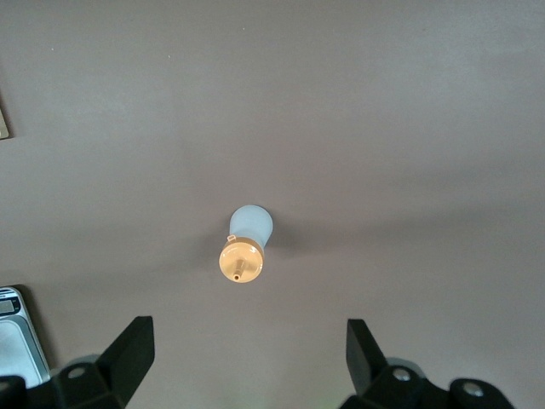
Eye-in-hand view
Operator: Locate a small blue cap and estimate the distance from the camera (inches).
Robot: This image doesn't seem to have a small blue cap in it.
